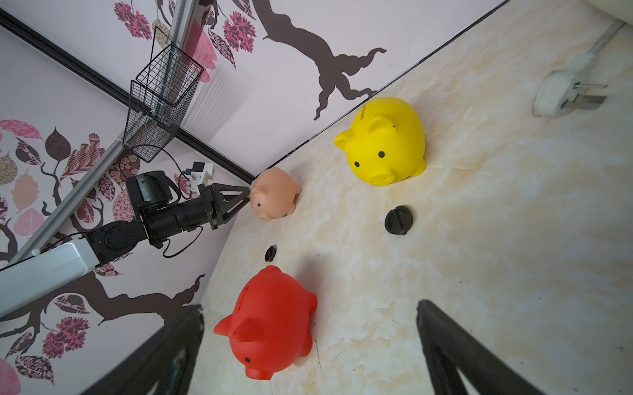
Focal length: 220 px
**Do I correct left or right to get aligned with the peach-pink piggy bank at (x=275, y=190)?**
The answer is left.

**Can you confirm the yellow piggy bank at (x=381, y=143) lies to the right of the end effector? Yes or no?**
Yes

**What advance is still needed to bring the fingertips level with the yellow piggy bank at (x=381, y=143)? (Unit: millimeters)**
About 198 mm along the axis.

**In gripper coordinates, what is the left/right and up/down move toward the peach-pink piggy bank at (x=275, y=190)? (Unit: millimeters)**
It's 79 mm to the left and 140 mm down.

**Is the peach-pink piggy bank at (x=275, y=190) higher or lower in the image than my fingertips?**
The peach-pink piggy bank at (x=275, y=190) is higher in the image.

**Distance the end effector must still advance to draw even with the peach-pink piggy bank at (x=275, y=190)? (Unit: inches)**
15.5 in along the approach axis.

